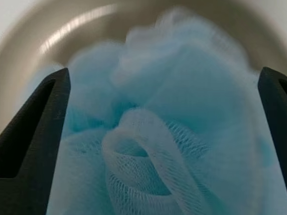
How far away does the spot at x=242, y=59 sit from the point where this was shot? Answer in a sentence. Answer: The camera is 8.7 inches from the spot at x=242, y=59.
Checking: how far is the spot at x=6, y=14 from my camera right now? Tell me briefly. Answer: Maybe 9.4 inches.
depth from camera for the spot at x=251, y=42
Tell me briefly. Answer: Estimated at 8.7 inches.
